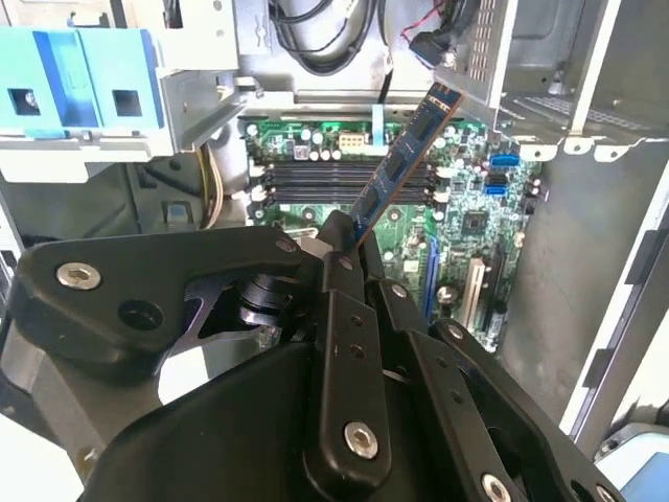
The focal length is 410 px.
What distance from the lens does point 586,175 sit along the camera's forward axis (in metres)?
0.28

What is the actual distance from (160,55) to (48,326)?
0.14m

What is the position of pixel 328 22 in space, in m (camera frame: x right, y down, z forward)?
(-0.004, -0.168, 0.303)

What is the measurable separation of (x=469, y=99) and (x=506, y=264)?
0.658 feet

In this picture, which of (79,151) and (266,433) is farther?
(79,151)

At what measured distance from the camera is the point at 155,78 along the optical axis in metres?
0.17

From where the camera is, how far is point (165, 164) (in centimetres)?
35.3

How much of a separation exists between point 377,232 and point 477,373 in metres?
0.27

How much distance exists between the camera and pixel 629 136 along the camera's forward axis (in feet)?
0.65

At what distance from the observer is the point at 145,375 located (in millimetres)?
67

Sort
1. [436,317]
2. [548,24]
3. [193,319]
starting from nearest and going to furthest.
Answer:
[193,319] < [548,24] < [436,317]

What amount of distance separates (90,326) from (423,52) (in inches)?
10.48

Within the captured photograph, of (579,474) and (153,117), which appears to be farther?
(153,117)

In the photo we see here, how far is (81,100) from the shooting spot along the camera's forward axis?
6.99 inches

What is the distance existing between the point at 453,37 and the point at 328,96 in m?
0.12

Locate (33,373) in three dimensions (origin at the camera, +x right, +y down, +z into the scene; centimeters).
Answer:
(-4.9, 2.0, 6.6)

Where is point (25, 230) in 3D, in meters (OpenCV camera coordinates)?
(-0.164, -0.011, 0.217)

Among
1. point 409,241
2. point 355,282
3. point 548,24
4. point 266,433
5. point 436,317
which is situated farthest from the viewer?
point 436,317

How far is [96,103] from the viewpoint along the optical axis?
171mm

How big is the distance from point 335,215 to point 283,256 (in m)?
0.05

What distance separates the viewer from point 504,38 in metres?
0.18

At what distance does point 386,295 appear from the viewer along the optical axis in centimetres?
11.9

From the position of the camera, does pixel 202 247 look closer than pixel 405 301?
Yes
